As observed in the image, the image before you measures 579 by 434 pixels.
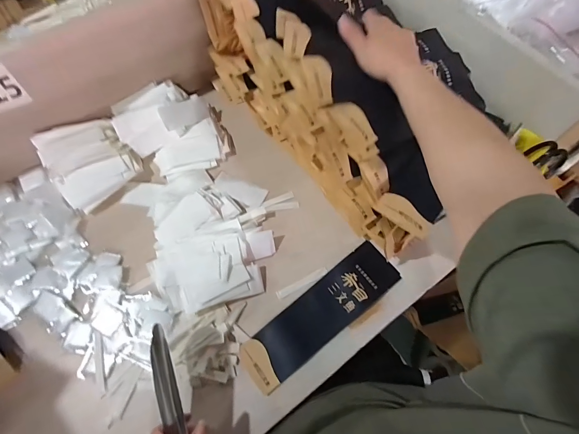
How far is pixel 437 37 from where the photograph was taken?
0.521 meters

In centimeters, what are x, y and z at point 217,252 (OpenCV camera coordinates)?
(-11.6, 5.7, 50.6)

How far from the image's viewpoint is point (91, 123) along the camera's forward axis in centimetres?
56.9

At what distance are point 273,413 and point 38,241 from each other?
471 mm

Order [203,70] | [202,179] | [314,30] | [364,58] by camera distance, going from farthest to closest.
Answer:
[203,70] > [202,179] > [314,30] > [364,58]

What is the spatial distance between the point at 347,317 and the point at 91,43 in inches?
24.37

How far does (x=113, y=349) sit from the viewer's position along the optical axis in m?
0.469

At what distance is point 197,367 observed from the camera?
17.99 inches

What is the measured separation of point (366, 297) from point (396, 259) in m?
0.088

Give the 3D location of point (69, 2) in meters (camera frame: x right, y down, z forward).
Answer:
(-0.531, -0.516, 0.761)

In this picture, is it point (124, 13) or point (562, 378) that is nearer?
point (562, 378)

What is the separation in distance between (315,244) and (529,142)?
37.6 centimetres

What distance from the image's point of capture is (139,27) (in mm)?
573

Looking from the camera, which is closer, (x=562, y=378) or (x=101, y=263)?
(x=562, y=378)

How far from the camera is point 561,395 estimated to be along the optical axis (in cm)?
18.5

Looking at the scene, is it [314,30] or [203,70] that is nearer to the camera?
[314,30]

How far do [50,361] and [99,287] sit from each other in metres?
0.118

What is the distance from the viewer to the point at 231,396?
45.2 centimetres

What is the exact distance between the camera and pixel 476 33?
1.662ft

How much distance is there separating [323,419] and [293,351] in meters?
0.103

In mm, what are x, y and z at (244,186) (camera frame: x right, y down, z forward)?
(-83, -57, 585)

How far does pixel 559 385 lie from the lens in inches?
7.37

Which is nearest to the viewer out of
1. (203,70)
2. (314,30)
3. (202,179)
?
(314,30)
